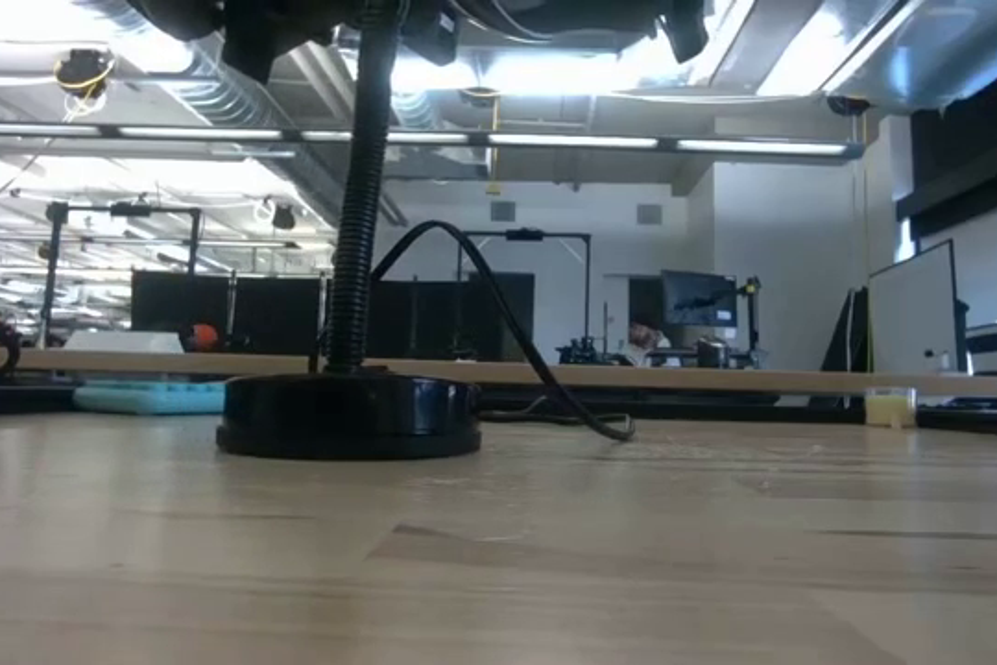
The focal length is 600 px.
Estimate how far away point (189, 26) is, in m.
0.440
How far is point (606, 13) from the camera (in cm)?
31.9
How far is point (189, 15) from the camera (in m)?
0.429
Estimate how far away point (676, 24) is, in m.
0.327
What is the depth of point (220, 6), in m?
0.448
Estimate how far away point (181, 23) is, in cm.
43.5
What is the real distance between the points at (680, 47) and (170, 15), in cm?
35.3
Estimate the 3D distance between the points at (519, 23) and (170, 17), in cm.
27.0
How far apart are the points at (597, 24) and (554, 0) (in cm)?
2.7
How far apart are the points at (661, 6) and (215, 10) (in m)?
0.326
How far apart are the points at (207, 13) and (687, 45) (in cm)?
34.4
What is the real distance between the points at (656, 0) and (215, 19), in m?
0.328
